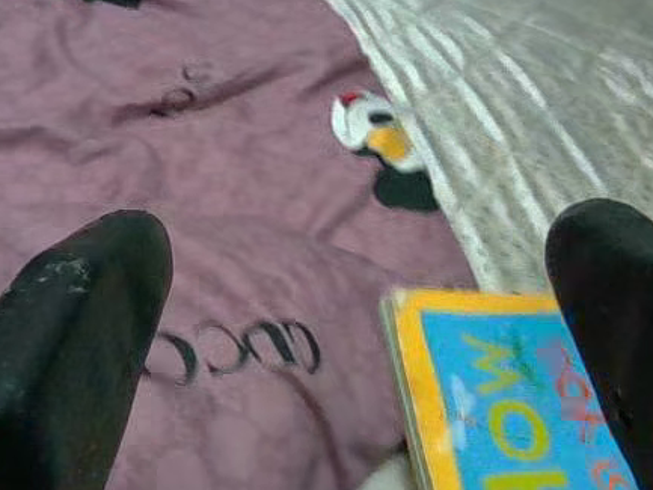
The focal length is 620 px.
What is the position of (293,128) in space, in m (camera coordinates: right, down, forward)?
(-0.024, -0.082, 0.430)

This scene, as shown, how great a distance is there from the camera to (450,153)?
485 millimetres

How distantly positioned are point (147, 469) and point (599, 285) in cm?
15.3

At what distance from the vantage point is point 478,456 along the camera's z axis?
0.921ft

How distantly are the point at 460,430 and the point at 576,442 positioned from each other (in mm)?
60

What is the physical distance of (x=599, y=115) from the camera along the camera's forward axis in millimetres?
579

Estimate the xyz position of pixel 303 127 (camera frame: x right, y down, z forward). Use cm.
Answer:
(-1.6, -8.4, 43.4)

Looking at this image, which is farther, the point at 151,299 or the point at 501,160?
the point at 501,160

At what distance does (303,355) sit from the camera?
0.254 meters

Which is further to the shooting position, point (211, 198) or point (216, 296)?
point (211, 198)

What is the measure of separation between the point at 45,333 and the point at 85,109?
0.372m

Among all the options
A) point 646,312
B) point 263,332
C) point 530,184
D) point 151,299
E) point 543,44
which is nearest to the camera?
point 646,312

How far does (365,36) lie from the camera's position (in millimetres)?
602

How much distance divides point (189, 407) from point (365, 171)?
0.240 metres

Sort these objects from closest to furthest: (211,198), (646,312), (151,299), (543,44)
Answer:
1. (646,312)
2. (151,299)
3. (211,198)
4. (543,44)

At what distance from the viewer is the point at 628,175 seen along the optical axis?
51.1 cm

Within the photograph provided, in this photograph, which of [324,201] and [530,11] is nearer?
[324,201]

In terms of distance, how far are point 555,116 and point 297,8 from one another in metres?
0.261

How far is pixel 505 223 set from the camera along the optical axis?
0.436 meters

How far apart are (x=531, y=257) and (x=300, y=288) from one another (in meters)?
0.200

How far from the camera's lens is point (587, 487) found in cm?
28.4

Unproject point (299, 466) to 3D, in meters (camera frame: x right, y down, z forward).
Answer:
(-0.010, 0.079, 0.226)

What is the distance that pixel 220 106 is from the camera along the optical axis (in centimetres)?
43.5
